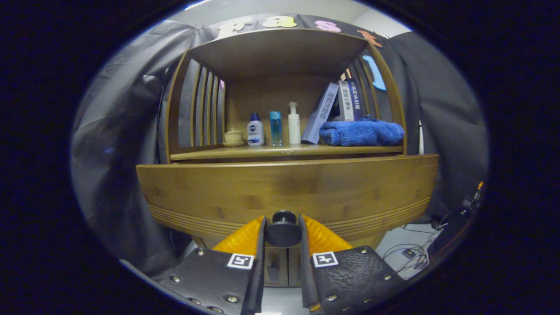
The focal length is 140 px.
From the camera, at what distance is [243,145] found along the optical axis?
1.844 feet

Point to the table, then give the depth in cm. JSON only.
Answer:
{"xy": [284, 151], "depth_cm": 24.9}

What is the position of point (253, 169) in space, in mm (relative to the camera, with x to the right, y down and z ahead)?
(-30, 7, 143)

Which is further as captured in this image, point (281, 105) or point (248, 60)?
point (281, 105)

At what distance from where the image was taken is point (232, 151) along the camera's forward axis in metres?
0.259

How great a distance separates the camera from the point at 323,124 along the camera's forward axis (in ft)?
1.279

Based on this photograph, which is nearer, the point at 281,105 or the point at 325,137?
the point at 325,137

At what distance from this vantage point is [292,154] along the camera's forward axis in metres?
0.249

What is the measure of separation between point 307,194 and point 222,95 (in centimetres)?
62.5

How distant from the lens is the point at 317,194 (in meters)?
0.147

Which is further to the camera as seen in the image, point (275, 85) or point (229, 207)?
point (275, 85)

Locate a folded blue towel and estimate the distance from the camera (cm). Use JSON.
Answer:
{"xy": [361, 132], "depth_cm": 23.7}

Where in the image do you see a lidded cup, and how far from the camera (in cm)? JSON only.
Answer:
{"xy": [233, 136], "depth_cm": 49.3}

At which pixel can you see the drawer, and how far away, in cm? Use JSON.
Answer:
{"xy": [284, 192], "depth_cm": 14.7}

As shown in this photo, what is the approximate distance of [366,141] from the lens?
0.240 meters

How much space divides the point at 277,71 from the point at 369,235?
2.246ft

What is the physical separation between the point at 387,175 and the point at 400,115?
0.677 feet

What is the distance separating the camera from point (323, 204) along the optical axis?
0.149m

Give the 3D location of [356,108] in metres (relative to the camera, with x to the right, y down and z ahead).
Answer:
(0.240, -0.207, 0.397)

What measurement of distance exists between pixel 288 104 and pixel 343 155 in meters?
0.427

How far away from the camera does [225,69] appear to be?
1.364ft
